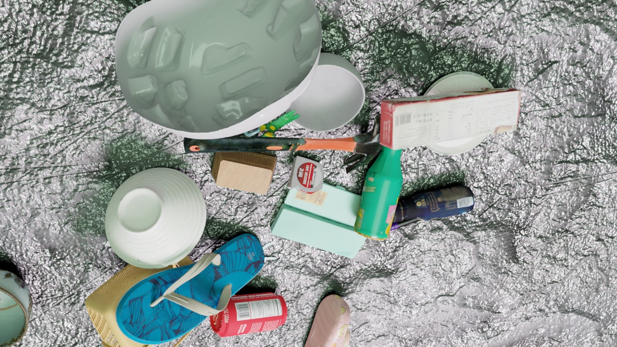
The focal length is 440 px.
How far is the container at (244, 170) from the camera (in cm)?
77.7
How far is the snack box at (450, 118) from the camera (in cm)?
74.1
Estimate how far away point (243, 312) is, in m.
0.837
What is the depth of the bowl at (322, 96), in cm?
72.6
